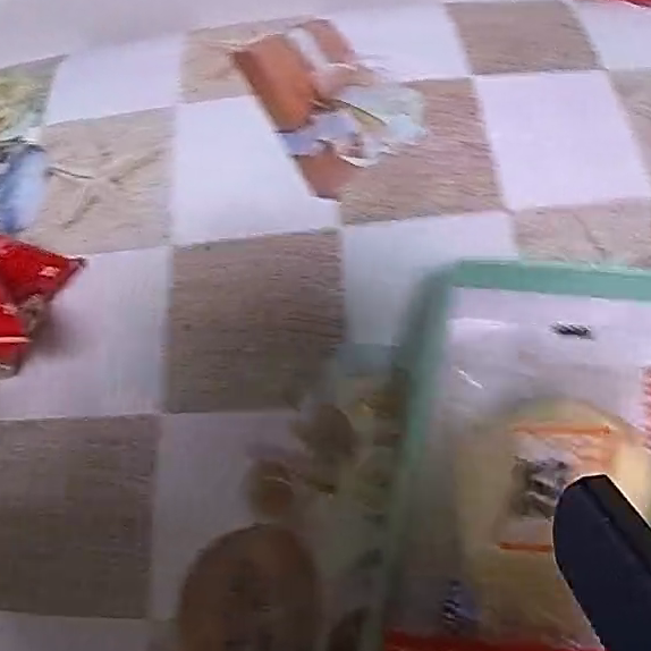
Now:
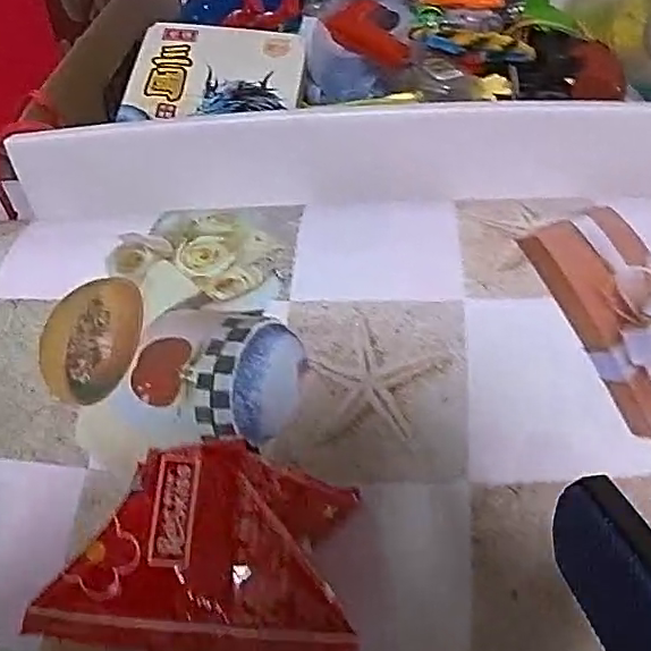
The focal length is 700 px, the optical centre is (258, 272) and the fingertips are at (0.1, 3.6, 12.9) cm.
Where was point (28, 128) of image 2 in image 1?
out of view
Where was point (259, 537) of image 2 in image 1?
out of view
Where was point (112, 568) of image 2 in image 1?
out of view
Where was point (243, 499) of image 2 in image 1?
out of view
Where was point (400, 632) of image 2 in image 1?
[108, 363]
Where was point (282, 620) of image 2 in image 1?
out of view
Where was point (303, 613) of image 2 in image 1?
out of view
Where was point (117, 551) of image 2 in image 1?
out of view
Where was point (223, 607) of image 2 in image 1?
out of view
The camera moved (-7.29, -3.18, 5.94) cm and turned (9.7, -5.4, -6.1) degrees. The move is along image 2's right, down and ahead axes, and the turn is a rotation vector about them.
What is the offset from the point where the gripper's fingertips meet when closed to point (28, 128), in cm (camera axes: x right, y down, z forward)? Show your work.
Match in image 1: out of view, so can't triangulate
Depth by eye ≈ 32.5 cm
Right of the camera ≈ -11.3 cm
Down from the camera ≈ -7.1 cm
From the fingertips = (right, down, depth) - fingertips = (-11.3, -7.1, 32.5) - (0.1, 3.6, 12.9) = (-11.4, -10.7, 19.6) cm
Is that point where the fingertips would close? no
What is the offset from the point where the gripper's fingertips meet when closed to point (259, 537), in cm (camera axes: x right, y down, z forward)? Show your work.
Match in image 1: out of view, so can't triangulate
Depth by eye ≈ 15.0 cm
Right of the camera ≈ 0.0 cm
Down from the camera ≈ 6.0 cm
From the fingertips = (right, down, depth) - fingertips = (0.0, 6.0, 15.0) - (0.1, 3.6, 12.9) = (-0.1, 2.4, 2.1) cm
Is that point where the fingertips would close? no
